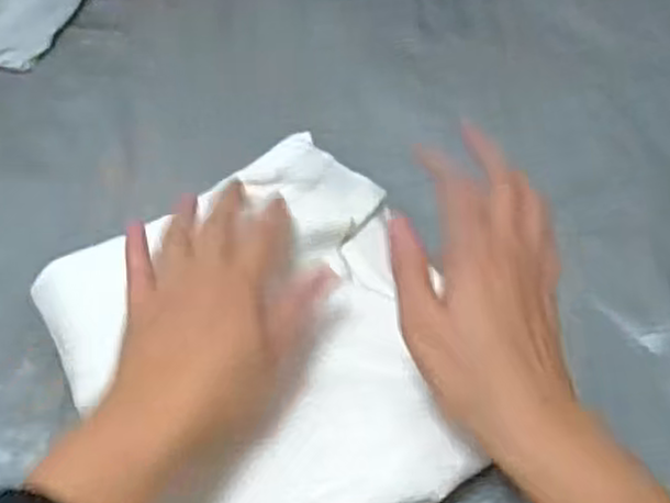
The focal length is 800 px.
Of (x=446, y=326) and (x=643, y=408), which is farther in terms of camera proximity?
(x=643, y=408)

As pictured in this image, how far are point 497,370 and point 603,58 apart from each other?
401 millimetres

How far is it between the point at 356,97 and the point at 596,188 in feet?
0.659

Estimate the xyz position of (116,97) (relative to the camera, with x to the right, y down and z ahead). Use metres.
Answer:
(-0.171, -0.121, 0.618)

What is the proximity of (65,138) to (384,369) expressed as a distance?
12.42 inches

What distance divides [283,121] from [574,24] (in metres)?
0.271

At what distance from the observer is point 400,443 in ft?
1.355

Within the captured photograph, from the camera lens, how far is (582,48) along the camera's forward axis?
2.149 ft

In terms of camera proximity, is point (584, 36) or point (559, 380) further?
point (584, 36)

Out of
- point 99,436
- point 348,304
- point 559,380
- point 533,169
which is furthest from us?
point 533,169

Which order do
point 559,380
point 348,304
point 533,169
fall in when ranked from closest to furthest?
point 559,380 → point 348,304 → point 533,169

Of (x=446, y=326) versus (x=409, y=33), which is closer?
(x=446, y=326)

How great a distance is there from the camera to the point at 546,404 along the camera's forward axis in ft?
1.124

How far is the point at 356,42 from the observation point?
664mm

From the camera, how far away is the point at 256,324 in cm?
38.6

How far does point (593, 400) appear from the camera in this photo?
496 mm

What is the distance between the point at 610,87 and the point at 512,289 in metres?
0.336

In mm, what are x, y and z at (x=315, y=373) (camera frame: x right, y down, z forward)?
(-10, 65, 439)

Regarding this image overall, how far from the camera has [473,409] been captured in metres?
0.348

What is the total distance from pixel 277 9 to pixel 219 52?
6.8 cm

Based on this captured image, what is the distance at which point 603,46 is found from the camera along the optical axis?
0.655 meters

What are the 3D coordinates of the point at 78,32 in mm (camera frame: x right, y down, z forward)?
(-213, -183, 653)

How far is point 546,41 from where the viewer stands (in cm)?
65.9
